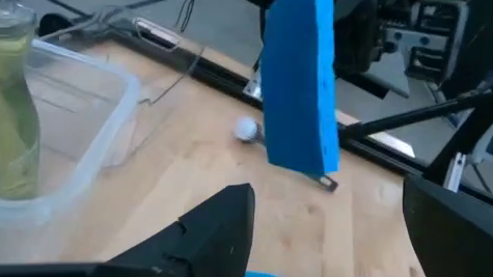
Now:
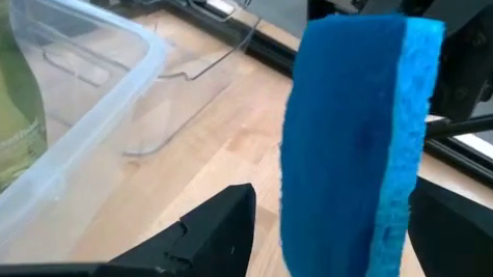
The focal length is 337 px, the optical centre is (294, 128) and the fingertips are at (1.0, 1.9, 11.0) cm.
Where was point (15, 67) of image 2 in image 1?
[20, 103]
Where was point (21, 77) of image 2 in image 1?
[25, 111]
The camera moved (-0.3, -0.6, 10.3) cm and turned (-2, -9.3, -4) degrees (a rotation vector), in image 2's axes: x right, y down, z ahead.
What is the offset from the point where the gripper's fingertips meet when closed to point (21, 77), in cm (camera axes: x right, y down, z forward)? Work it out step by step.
Match in image 1: (25, 111)
Lens distortion: small
Corrected for the turn = (25, 111) rotated by (2, 9.3, 4) degrees = (106, 86)
Shift in x = 106 - 21 = 85 px
Pixels from centre = 106 - 294 = -188 px
Depth = (focal length · move right - pixels from centre · move ahead) / shift = (337 · (-0.3) - (-188) · 10.3) / 85 = (-101.1 - (-1936.4)) / 85 = 1835.3 / 85 = 21.6 cm
Right of the camera ≈ -17.8 cm
Down from the camera ≈ -3.3 cm
Offset = (right, down, depth) - fingertips = (-17.8, -3.3, 21.6) - (1.0, 1.9, 11.0) = (-18.8, -5.2, 10.6) cm
Between the fingers? no
